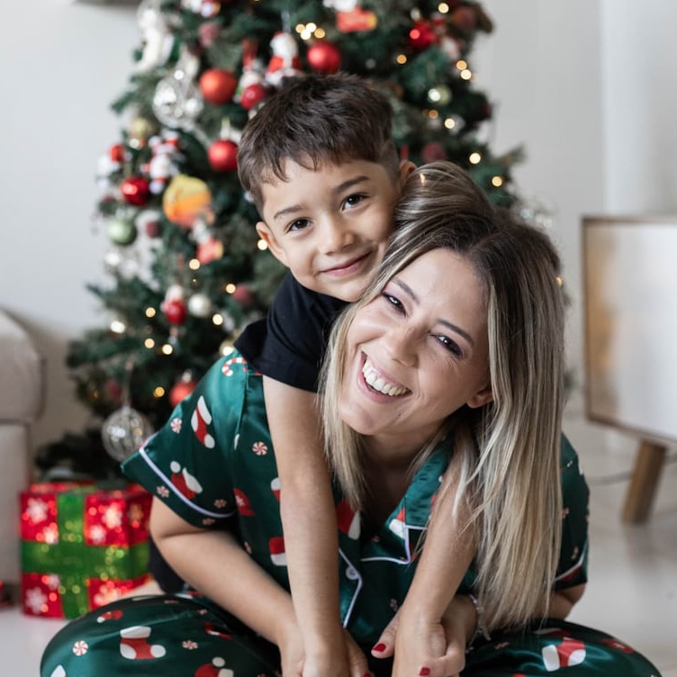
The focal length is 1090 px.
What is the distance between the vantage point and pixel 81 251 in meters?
2.76

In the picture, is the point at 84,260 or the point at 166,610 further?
the point at 84,260

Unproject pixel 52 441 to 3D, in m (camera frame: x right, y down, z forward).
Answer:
(-0.72, 0.26, 2.74)

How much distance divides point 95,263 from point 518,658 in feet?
5.96

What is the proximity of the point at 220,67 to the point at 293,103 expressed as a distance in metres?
0.99

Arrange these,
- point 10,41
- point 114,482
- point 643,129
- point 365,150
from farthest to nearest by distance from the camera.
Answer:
point 643,129 → point 10,41 → point 114,482 → point 365,150

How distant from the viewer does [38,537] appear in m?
1.96

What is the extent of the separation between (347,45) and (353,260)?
3.44 feet

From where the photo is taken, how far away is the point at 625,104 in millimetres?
3235

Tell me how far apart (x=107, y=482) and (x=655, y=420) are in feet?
3.78

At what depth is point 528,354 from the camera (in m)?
1.17

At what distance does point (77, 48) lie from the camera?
271cm

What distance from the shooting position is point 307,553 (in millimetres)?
1181

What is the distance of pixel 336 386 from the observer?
1.20 meters

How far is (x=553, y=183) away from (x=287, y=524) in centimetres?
235

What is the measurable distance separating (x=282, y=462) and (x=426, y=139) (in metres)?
1.08

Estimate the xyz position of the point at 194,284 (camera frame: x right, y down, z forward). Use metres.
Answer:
(-0.29, -0.11, 2.19)

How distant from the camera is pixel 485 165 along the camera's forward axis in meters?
2.19

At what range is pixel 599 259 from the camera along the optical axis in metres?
2.50

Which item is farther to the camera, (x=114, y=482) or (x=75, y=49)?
(x=75, y=49)

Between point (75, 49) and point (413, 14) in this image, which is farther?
point (75, 49)

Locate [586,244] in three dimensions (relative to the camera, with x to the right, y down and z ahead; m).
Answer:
(0.58, -0.22, 2.55)

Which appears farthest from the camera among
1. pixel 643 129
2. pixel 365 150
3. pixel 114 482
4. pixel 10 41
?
pixel 643 129
